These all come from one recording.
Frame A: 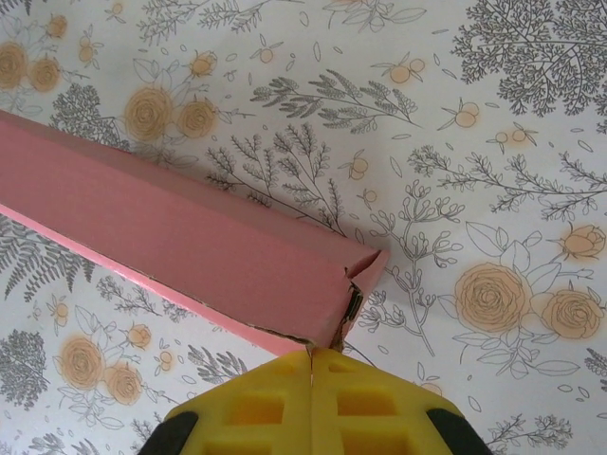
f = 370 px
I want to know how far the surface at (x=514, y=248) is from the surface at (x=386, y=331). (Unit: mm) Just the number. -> 87
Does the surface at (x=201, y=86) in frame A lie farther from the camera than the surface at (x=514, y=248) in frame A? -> Yes
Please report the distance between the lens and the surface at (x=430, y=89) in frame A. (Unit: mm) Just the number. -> 220
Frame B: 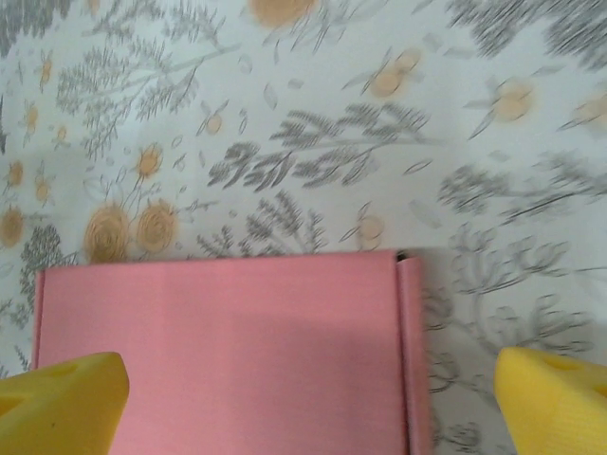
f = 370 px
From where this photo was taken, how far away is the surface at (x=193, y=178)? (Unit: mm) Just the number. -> 193
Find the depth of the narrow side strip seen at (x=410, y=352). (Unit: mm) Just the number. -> 120
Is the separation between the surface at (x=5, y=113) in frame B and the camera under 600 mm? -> Yes
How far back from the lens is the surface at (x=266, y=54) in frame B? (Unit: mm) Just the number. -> 180
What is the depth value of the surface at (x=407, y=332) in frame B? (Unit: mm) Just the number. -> 119
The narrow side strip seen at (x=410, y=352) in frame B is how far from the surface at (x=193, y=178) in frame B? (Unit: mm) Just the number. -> 135
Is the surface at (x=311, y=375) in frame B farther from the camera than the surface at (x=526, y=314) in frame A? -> No
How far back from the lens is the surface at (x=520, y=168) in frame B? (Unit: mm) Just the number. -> 128
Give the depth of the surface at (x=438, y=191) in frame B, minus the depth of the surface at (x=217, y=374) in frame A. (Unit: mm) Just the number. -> -111
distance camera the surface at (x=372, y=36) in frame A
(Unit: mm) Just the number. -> 230
